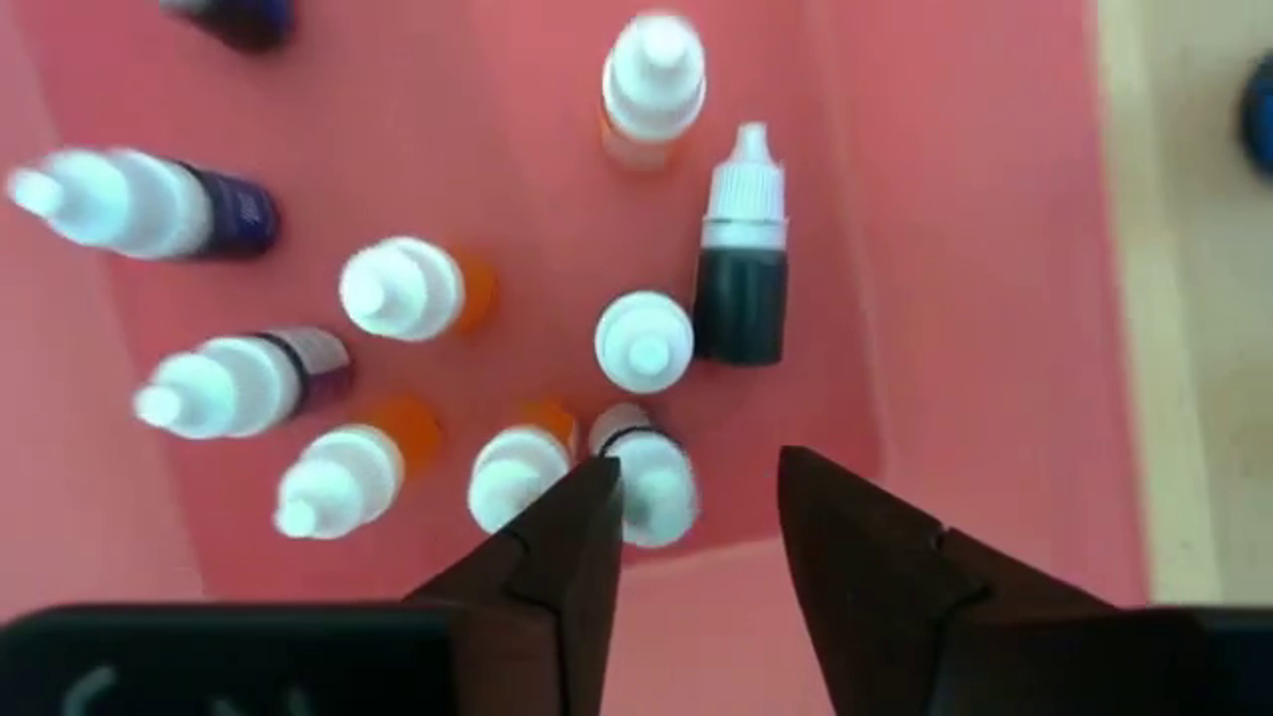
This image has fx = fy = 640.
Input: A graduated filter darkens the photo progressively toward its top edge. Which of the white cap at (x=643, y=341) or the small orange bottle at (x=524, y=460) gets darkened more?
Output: The white cap.
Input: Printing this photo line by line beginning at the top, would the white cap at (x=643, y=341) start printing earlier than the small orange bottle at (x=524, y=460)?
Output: Yes.
